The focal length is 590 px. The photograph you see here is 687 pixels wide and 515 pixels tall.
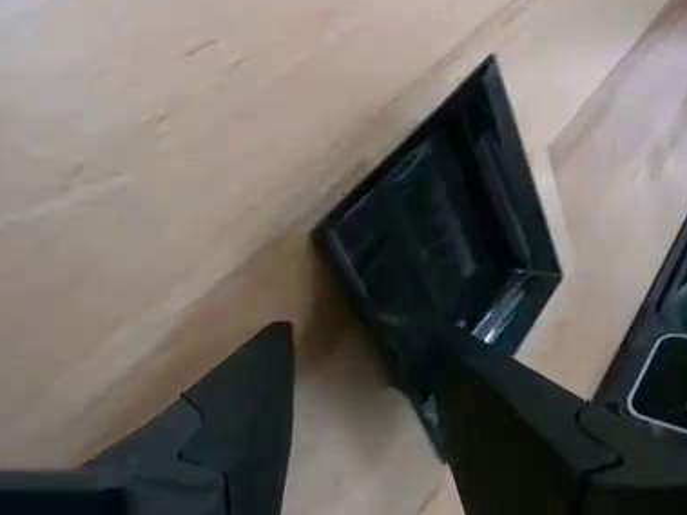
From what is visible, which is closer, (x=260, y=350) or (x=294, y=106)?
(x=260, y=350)

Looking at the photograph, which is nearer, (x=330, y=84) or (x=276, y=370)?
(x=276, y=370)

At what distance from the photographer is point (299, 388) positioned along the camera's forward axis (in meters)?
0.116

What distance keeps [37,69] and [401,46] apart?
7.8 centimetres

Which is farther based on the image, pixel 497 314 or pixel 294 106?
pixel 497 314

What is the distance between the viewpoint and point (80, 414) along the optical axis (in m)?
0.085

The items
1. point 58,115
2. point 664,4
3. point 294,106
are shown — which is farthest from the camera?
point 664,4

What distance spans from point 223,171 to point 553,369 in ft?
0.459

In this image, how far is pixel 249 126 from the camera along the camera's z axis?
0.335ft

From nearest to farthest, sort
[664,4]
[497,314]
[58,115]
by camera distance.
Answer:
[58,115]
[497,314]
[664,4]

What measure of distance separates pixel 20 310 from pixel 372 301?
6.3 cm

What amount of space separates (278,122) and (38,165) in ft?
0.141

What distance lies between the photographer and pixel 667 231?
265mm

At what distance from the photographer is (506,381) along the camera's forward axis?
8.2 centimetres

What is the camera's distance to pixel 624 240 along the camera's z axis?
229 mm

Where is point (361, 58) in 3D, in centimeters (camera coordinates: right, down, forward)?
(0.4, -4.1, 12.0)

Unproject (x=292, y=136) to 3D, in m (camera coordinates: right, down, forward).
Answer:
(-0.010, -0.023, 0.109)

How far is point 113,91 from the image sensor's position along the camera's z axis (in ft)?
0.277

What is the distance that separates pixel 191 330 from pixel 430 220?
58 millimetres

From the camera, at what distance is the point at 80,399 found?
0.085 metres

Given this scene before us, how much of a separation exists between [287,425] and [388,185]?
0.051m

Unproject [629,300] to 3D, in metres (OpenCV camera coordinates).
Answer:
(0.114, 0.017, 0.239)

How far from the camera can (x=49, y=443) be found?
8.2 centimetres
